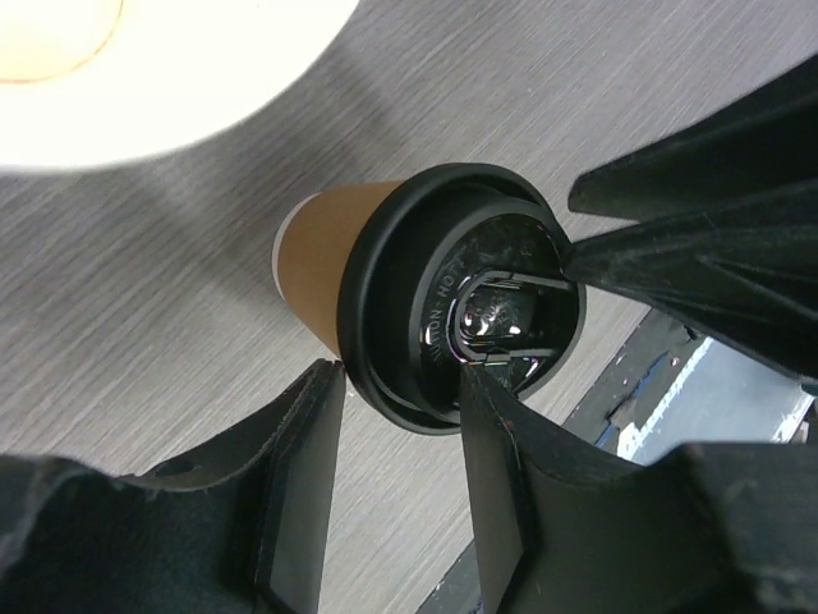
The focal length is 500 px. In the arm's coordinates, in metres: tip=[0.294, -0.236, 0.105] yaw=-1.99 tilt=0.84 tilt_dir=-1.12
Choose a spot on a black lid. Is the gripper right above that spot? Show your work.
Black lid: at (453, 278)
Going straight down, the gripper lands at: (398, 371)
Gap right in the image ≈ 0.012 m
Gap up in the image ≈ 0.029 m
Image right, in the arm's axes = (cos(yaw), sin(yaw)) = (cos(-1.99), sin(-1.99)) = (-0.407, -0.913)
Image up, in the arm's axes = (-sin(yaw), cos(yaw)) = (0.913, -0.407)
Move = gap right * image right + gap up * image up = 0.012 * (-0.407, -0.913) + 0.029 * (0.913, -0.407) = (0.022, -0.023) m
New position = tip + move = (0.294, -0.236) + (0.022, -0.023) = (0.316, -0.259) m
Length of the move = sqrt(0.022^2 + (-0.023)^2) = 0.032 m
Lined up (within 0.02 m)? 0.032 >= 0.02, so no
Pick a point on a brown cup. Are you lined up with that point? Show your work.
Brown cup: at (316, 237)
Going straight down, the gripper lands at: (398, 371)
Gap right in the image ≈ -0.004 m
Gap up in the image ≈ 0.036 m
Image right, in the arm's axes = (cos(yaw), sin(yaw)) = (cos(-1.99), sin(-1.99)) = (-0.407, -0.913)
Image up, in the arm's axes = (-sin(yaw), cos(yaw)) = (0.913, -0.407)
Move = gap right * image right + gap up * image up = -0.004 * (-0.407, -0.913) + 0.036 * (0.913, -0.407) = (0.034, -0.011) m
New position = tip + move = (0.294, -0.236) + (0.034, -0.011) = (0.328, -0.247) m
Length of the move = sqrt(0.034^2 + (-0.011)^2) = 0.036 m
Lined up (within 0.02 m)? 0.036 >= 0.02, so no
